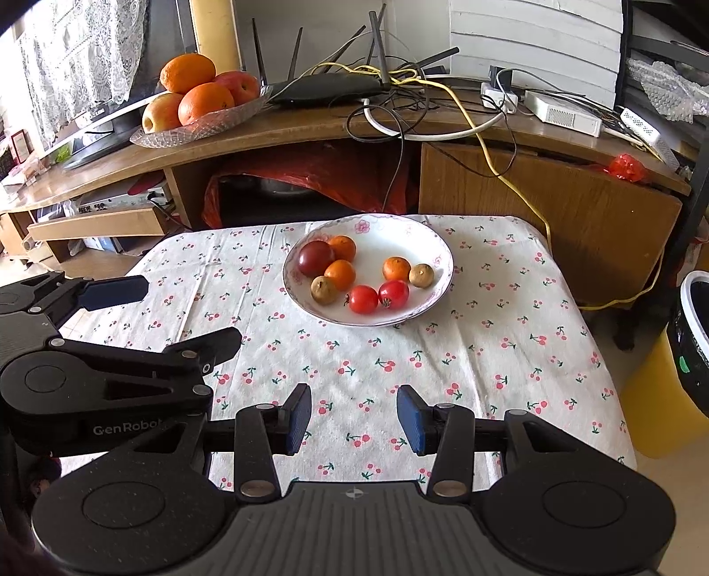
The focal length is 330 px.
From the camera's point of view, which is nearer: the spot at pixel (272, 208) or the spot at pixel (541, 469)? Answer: Comparing the spot at pixel (272, 208) with the spot at pixel (541, 469), the nearer to the camera is the spot at pixel (541, 469).
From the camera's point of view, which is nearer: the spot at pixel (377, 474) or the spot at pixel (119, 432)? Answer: Comparing the spot at pixel (377, 474) with the spot at pixel (119, 432), the nearer to the camera is the spot at pixel (119, 432).
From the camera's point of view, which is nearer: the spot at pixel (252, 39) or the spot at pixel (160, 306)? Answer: Comparing the spot at pixel (252, 39) with the spot at pixel (160, 306), the nearer to the camera is the spot at pixel (160, 306).
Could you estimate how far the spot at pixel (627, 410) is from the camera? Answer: The spot at pixel (627, 410) appears at a camera distance of 452 millimetres.
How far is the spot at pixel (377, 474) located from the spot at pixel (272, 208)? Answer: The direct distance between the spot at pixel (377, 474) and the spot at pixel (272, 208) works out to 485 millimetres.
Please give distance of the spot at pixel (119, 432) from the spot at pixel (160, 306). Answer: The straight-line distance between the spot at pixel (119, 432) and the spot at pixel (160, 306) is 337 millimetres.
